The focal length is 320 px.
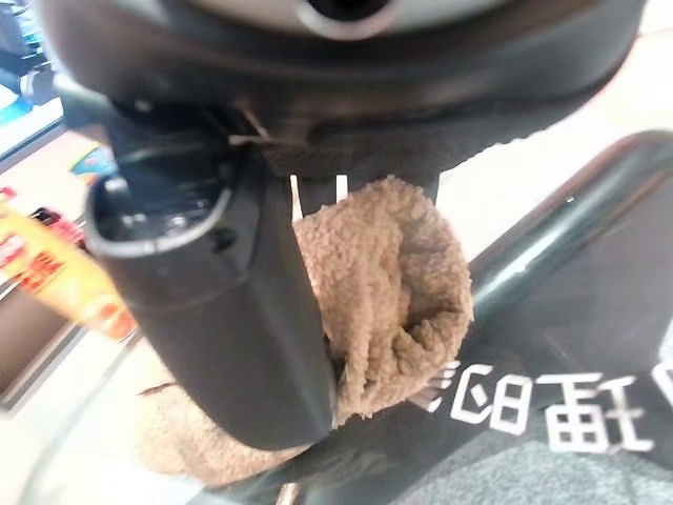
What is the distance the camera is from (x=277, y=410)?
0.238 feet

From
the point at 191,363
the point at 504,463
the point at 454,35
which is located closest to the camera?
the point at 454,35

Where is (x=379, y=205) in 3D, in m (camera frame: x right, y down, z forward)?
(0.010, -0.013, 0.075)

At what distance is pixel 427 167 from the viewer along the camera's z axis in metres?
0.072

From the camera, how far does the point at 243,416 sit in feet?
0.239

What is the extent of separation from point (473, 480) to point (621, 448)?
0.046m

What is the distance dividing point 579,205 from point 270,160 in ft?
0.545

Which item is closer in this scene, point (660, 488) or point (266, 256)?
point (266, 256)

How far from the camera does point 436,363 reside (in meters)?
0.087

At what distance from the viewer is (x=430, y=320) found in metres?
0.087

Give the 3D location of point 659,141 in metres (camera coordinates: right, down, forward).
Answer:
(0.162, -0.060, 0.157)

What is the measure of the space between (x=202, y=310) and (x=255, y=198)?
0.075 ft

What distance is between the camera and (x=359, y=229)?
0.075 metres

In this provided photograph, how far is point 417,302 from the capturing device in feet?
0.284

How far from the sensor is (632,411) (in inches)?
3.73

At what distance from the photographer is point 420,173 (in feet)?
0.244

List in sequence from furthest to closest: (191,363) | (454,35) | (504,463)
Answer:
(504,463) → (191,363) → (454,35)

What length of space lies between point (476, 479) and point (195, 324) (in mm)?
112

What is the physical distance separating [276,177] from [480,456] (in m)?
0.118

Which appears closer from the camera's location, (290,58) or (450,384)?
(290,58)

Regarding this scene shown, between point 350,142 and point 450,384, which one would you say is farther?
point 450,384

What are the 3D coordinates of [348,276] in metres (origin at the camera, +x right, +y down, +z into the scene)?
(0.003, 0.003, 0.075)

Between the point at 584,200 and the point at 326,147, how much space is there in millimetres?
162
